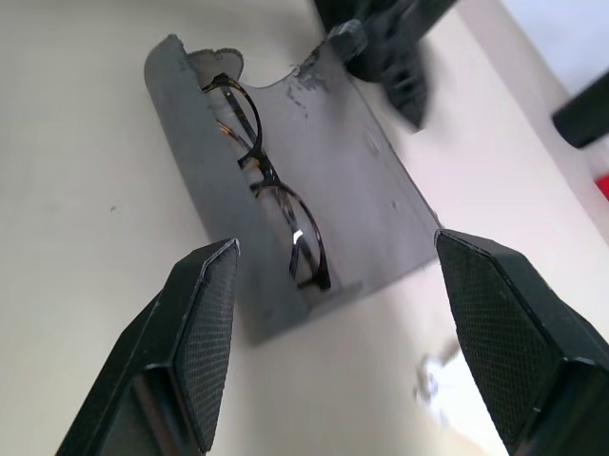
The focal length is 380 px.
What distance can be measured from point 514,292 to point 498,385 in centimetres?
2.0

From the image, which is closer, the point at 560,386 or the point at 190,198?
the point at 560,386

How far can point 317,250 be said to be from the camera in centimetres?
20.8

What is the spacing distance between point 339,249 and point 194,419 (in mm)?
158

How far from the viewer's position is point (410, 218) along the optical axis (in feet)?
0.837

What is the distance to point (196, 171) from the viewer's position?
0.178m

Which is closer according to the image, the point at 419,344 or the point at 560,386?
the point at 560,386

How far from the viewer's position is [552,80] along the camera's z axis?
0.550m

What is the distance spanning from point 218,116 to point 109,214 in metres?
0.087

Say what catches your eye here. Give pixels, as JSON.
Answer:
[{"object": "wire-framed glasses", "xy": [271, 185]}]

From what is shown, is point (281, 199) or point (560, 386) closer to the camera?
point (560, 386)

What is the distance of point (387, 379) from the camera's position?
7.41 inches

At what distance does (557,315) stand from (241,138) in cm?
18.9

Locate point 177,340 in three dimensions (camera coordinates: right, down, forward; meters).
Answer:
(-0.020, 0.019, 0.062)

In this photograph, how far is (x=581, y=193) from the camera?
427 millimetres

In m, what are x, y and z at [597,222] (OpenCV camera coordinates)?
(0.327, -0.005, 0.407)

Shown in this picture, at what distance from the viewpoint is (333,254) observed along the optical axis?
21.2cm

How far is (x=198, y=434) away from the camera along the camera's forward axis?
66mm
